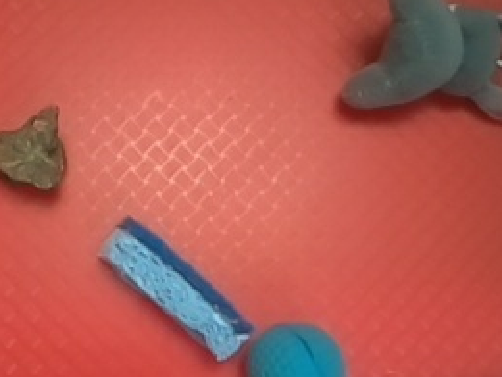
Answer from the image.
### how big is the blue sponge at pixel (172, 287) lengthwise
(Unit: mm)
69

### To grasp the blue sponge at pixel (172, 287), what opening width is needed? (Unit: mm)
20

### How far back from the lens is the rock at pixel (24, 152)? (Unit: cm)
25.3

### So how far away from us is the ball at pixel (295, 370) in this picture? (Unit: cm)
25.3

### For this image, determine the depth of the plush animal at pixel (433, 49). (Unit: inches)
9.6

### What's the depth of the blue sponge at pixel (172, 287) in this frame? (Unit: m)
0.255

